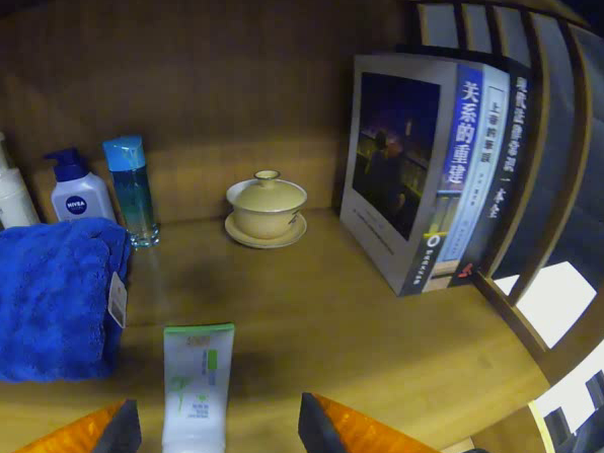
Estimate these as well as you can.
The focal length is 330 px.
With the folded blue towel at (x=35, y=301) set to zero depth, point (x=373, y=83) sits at 0.132 m.
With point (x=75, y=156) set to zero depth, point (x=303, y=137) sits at 0.128 m.
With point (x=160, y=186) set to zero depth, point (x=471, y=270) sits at -0.055 m.
